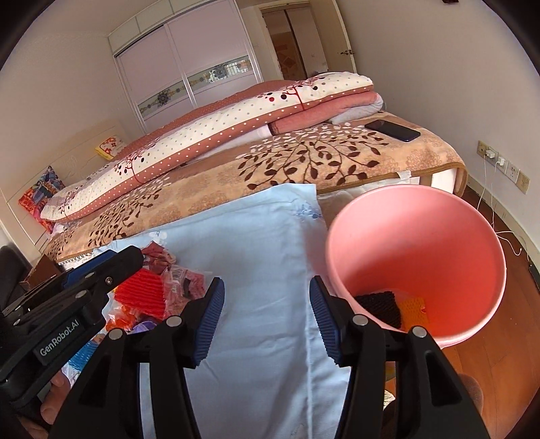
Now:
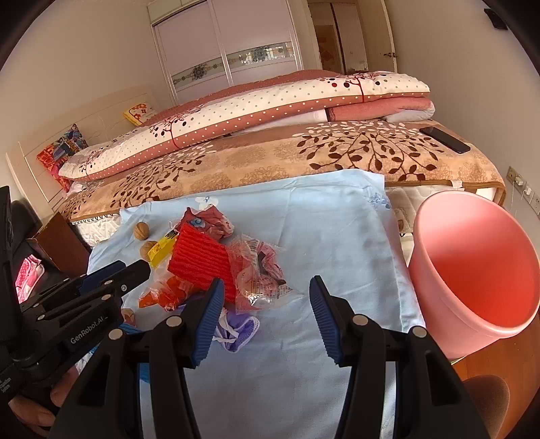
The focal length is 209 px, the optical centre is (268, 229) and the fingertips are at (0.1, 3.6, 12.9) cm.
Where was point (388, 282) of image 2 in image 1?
[299, 295]
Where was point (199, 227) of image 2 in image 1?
[146, 262]
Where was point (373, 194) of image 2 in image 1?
[300, 206]
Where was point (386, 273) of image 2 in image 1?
[298, 286]
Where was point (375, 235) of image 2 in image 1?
[292, 249]
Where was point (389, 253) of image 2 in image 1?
[303, 265]
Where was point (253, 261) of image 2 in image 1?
[172, 288]
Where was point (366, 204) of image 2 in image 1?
[289, 219]
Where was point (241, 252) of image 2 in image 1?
[168, 281]
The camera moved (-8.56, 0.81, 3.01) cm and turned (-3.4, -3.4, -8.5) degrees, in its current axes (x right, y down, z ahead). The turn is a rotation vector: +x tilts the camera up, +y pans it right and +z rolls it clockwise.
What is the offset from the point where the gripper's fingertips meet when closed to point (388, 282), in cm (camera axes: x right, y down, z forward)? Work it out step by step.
Same point in image 1: (299, 295)
Lens distortion: too large to triangulate
Depth by eye ≈ 18.0 cm
Right of the camera ≈ 12.1 cm
Down from the camera ≈ 5.3 cm
From the fingertips = (right, down, depth) - fingertips = (12.1, 5.3, 18.0) - (0.1, 3.6, 12.9) = (12.0, 1.7, 5.1) cm
Between the fingers? no
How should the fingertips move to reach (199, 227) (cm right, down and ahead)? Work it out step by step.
Same point in image 1: (146, 262)
Lens distortion: too large to triangulate
Depth by eye ≈ 25.5 cm
Right of the camera ≈ -8.7 cm
Down from the camera ≈ -0.2 cm
From the fingertips = (right, down, depth) - fingertips = (-8.7, -0.2, 25.5) - (0.1, 3.6, 12.9) = (-8.8, -3.8, 12.6) cm
Between the fingers? no
